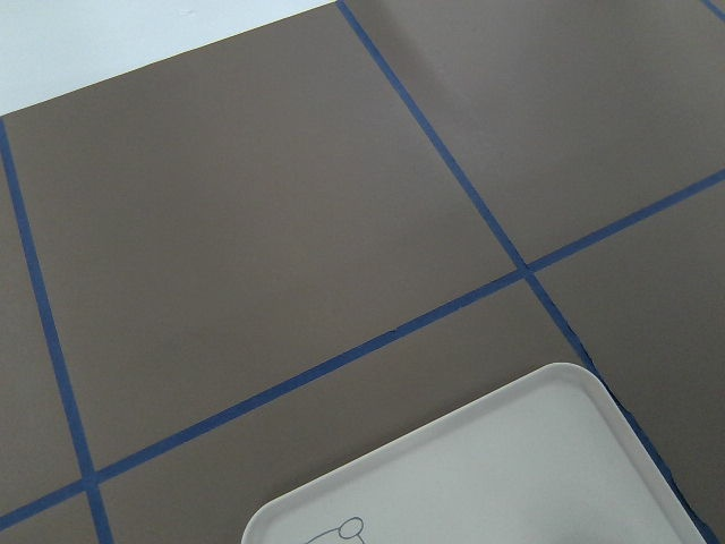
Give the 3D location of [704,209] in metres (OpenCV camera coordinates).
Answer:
(0.329, -0.064, 0.506)

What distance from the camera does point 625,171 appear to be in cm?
52.5

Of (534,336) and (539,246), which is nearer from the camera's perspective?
(534,336)

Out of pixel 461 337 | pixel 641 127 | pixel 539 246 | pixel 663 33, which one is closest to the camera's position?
pixel 461 337

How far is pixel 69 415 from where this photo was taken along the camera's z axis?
1.401 feet

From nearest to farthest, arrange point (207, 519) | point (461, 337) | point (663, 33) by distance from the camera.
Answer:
point (207, 519) < point (461, 337) < point (663, 33)

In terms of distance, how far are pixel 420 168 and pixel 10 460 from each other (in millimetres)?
436

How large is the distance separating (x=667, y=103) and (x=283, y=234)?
0.431 meters

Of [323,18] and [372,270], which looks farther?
[323,18]

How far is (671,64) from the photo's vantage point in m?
0.586

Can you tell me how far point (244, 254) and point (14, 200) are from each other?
0.784 ft

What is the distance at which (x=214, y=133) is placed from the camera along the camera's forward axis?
1.793 ft

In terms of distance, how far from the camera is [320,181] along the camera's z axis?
1.709 feet

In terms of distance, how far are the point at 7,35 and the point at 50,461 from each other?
652 mm

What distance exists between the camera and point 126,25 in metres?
0.757

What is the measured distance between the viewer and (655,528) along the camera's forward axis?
1.279 feet

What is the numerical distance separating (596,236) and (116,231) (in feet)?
1.485

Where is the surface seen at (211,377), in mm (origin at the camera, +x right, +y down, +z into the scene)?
(-127, 86, 440)

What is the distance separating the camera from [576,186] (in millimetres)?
518

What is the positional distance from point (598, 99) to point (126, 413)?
21.81 inches

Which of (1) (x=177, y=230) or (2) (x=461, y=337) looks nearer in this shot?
(2) (x=461, y=337)

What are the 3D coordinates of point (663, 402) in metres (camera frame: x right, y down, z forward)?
(0.246, 0.105, 0.430)

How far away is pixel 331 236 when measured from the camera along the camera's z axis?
0.495m
